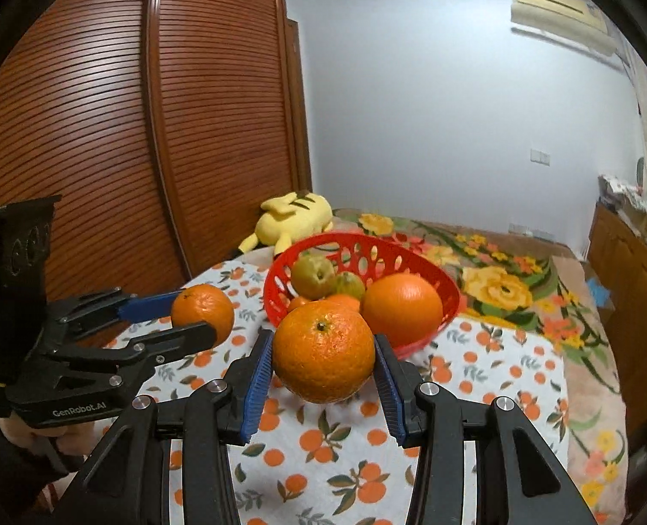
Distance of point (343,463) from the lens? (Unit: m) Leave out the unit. 0.203
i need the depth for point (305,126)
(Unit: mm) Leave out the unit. 2079
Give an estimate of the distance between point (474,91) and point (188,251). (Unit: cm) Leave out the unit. 201.5
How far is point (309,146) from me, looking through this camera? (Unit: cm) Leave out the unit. 225.9
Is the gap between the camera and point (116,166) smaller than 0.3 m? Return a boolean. false
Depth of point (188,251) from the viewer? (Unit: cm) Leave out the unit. 86.2
